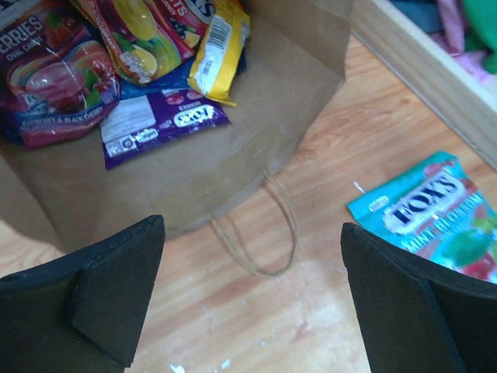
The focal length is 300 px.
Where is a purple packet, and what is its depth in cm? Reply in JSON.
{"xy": [154, 120], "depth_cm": 32.0}
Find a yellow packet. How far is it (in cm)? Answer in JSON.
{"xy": [213, 71], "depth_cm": 30.5}
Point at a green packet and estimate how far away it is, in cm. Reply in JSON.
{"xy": [430, 211], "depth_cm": 30.2}
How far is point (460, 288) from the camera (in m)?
0.071
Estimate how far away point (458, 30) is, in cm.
34.3
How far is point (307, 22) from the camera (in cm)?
26.0
